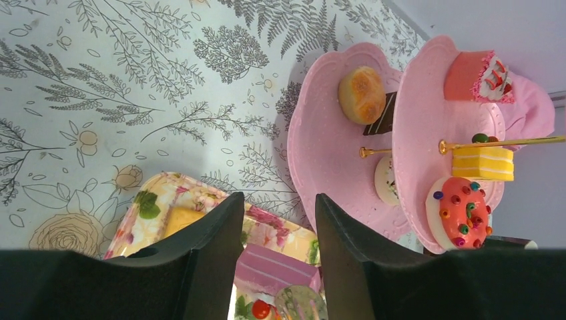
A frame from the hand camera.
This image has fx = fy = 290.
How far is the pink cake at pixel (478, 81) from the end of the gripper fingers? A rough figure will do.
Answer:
About 226 mm from the pink cake at pixel (478, 81).
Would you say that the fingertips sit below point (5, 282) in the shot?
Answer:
No.
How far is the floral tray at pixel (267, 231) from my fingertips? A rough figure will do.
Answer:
roughly 139 mm
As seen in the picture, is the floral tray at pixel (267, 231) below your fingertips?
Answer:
Yes.
